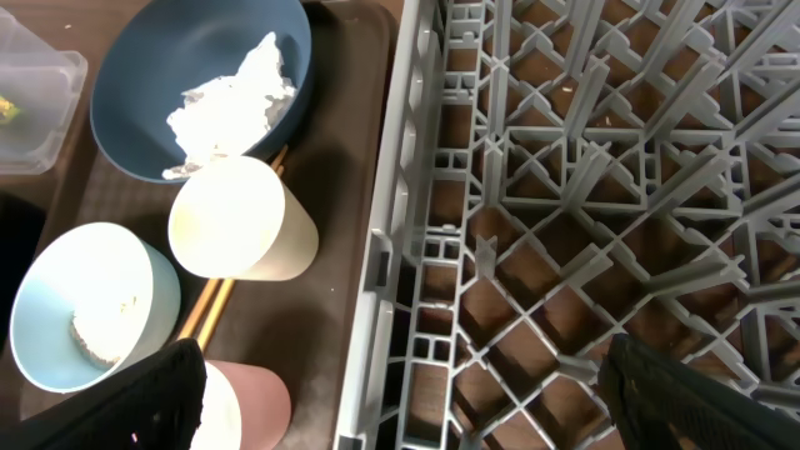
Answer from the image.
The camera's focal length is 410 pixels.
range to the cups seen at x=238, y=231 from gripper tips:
0.175 meters.
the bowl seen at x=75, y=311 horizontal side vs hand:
Left.
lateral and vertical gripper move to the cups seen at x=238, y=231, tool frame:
0.094 meters to the left, 0.033 meters down.
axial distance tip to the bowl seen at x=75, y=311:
0.191 meters.
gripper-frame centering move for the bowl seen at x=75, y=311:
0.260 meters to the left, 0.129 meters down.
